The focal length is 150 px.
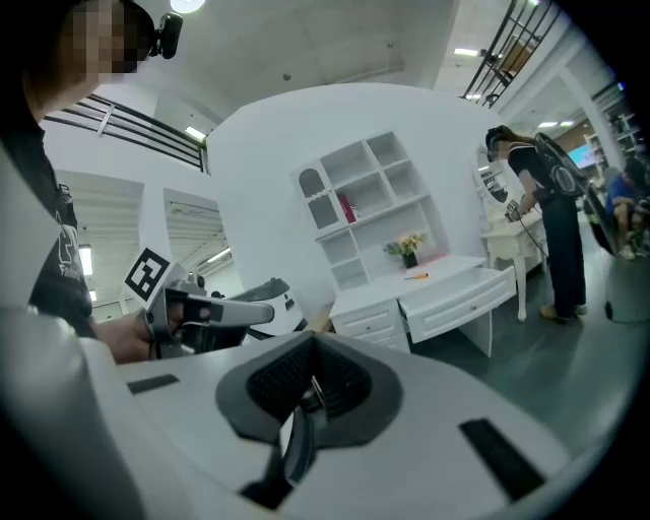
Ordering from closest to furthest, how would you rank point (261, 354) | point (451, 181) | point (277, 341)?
point (261, 354) < point (277, 341) < point (451, 181)

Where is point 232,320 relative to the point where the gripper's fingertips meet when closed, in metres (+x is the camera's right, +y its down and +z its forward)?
(-0.084, 0.012, 0.037)

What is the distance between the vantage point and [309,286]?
1.55 metres

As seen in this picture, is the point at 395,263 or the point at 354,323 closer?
the point at 354,323

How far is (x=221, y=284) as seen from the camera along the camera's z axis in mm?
3851

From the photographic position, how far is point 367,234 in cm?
138.2

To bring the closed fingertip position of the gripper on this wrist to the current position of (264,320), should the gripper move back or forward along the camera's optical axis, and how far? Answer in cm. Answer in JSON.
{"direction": "forward", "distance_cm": 5.8}

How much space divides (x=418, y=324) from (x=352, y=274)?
0.90 meters

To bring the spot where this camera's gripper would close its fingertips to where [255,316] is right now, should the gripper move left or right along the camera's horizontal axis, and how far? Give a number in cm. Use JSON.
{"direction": "left", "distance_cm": 6.4}

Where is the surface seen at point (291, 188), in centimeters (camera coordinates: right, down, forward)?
(-27.8, -74.6, 151.5)

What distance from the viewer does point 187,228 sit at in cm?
231.3

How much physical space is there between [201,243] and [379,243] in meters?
3.89

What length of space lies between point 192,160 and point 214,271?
3.06m

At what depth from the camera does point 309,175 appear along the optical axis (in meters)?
1.21

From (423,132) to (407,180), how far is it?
2.071ft

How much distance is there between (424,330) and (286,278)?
4.327 ft

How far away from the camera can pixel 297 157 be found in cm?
147.0

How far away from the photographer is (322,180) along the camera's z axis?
3.886 feet

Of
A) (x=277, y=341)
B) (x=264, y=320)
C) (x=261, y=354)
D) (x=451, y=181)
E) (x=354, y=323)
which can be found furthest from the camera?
(x=451, y=181)

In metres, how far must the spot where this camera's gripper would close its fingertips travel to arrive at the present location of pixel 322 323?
1.03

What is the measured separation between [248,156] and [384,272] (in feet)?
6.79

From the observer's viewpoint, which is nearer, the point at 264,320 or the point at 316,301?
the point at 264,320

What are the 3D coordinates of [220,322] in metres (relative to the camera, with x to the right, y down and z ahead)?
(-0.101, 0.065, 0.137)

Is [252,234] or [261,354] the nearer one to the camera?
[261,354]

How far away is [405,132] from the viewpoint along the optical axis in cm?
117.6

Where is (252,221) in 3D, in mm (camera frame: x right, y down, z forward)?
(-760, -432, 1661)

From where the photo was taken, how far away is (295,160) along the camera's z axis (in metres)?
1.48
